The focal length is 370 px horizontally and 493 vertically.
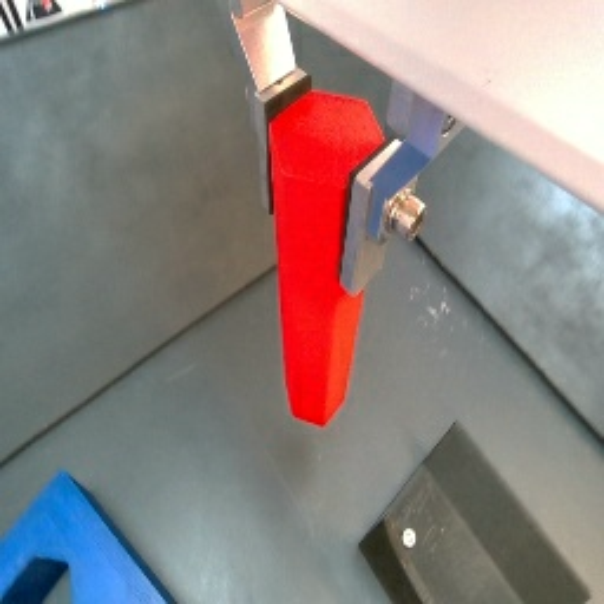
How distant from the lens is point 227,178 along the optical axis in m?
0.361

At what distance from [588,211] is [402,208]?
344mm

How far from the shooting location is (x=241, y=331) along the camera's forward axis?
1.210 feet

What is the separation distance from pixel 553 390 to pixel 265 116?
1.213ft

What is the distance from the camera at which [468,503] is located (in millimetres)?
297

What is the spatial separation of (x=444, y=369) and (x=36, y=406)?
0.368 metres

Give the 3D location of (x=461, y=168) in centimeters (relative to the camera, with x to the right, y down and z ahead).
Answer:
(18.5, -11.4, 40.9)

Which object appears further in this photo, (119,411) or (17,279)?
(119,411)

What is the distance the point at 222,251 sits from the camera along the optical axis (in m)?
0.368

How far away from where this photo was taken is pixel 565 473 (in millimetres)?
330

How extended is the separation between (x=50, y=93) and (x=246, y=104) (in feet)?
0.539

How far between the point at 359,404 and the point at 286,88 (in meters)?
0.254

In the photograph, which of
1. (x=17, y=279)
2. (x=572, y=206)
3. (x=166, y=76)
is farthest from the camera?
(x=572, y=206)

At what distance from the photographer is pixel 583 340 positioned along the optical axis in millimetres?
346

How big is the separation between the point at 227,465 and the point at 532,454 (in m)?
0.275

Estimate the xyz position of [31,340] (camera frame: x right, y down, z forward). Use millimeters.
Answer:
(-212, 22, 294)

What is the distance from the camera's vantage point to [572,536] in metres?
0.307

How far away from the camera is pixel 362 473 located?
1.041 feet

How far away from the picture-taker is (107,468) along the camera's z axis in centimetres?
30.4

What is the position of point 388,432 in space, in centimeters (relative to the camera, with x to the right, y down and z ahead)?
(8.5, 8.7, 33.5)

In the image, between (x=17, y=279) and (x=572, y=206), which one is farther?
(x=572, y=206)

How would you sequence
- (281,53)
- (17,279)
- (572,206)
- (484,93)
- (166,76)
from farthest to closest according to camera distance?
1. (572,206)
2. (166,76)
3. (17,279)
4. (281,53)
5. (484,93)

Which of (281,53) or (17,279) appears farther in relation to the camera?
(17,279)
